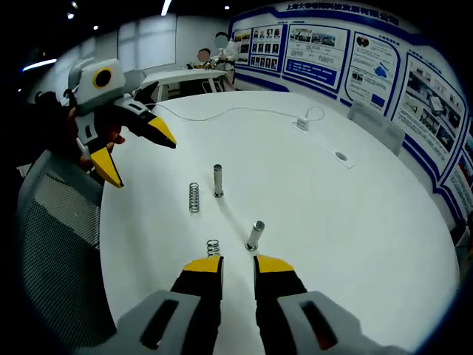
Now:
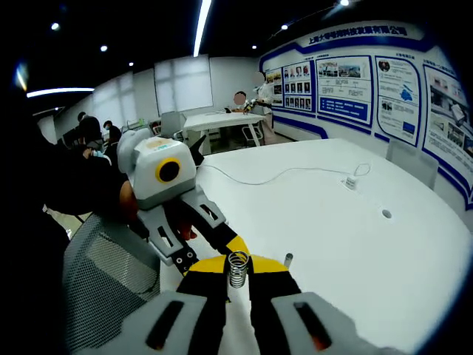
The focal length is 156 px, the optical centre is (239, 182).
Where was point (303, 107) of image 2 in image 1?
[268, 67]
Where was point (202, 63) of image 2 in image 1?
[169, 22]
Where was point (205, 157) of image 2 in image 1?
[158, 103]
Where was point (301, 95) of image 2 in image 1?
[267, 55]
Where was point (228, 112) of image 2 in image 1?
[189, 68]
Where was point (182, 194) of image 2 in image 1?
[114, 100]
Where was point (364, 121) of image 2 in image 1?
[331, 86]
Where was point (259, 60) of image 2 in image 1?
[229, 20]
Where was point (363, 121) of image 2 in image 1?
[329, 86]
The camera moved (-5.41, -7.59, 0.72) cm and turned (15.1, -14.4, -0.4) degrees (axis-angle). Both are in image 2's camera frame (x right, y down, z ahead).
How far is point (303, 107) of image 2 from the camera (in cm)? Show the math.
Same point in image 1: (268, 67)
Lens distortion: too large to triangulate
Depth ≈ 278.1 cm
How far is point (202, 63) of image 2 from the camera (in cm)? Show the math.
Same point in image 1: (169, 22)
Lens distortion: too large to triangulate
Depth ≈ 339.8 cm
